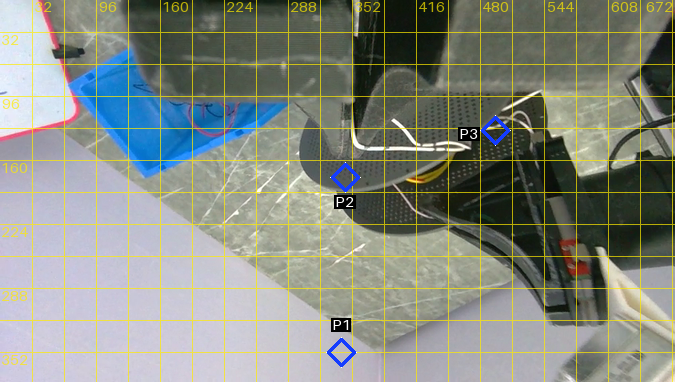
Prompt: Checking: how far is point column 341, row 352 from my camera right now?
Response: approx. 79.9 centimeters

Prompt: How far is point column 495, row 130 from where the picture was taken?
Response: approx. 26.7 centimeters

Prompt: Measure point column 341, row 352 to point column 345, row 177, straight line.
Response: approx. 66.8 centimeters

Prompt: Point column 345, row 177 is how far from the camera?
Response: approx. 25.2 centimeters

